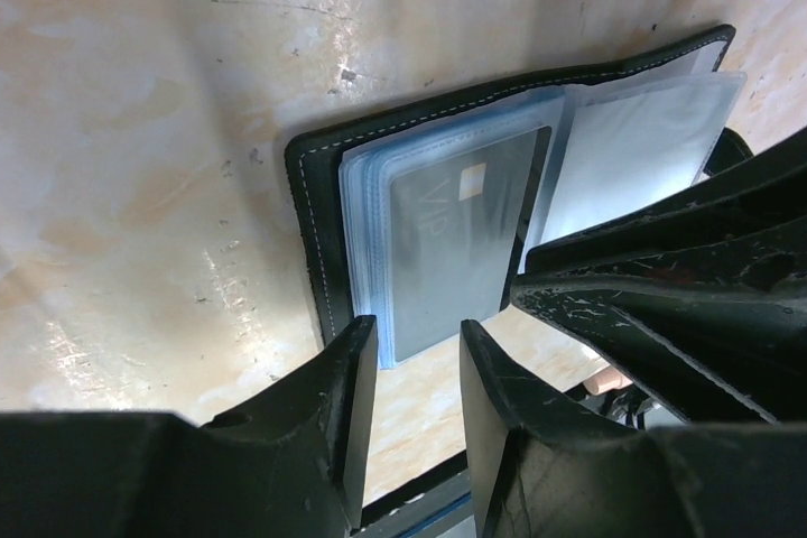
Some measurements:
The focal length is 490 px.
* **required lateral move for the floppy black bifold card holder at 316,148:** left
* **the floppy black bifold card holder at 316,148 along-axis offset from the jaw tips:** 1.3 centimeters
